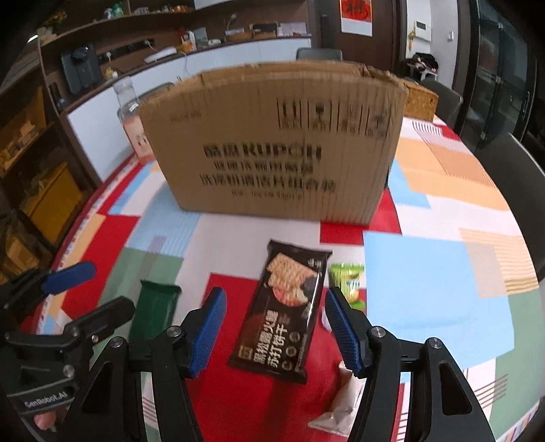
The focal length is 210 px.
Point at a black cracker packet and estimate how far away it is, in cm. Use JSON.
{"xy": [284, 312], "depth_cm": 15.6}
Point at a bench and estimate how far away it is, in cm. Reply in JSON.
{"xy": [435, 258], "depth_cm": 18.2}
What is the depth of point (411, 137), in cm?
34.7
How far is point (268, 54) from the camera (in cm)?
135.9
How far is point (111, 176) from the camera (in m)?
0.360
